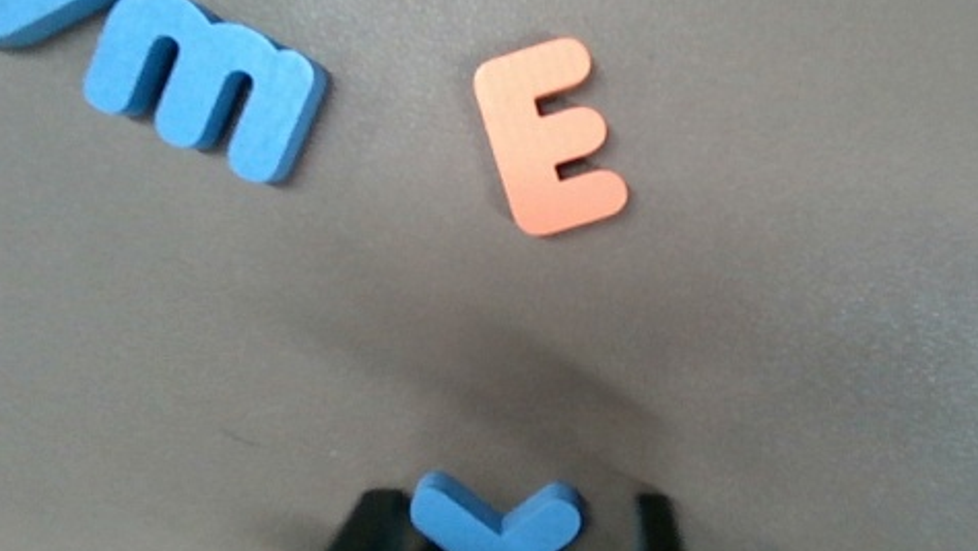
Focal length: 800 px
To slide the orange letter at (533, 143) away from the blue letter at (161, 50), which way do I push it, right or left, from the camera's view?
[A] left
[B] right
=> [B] right
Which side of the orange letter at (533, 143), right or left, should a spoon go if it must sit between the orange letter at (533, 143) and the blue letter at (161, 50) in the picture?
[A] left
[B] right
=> [A] left
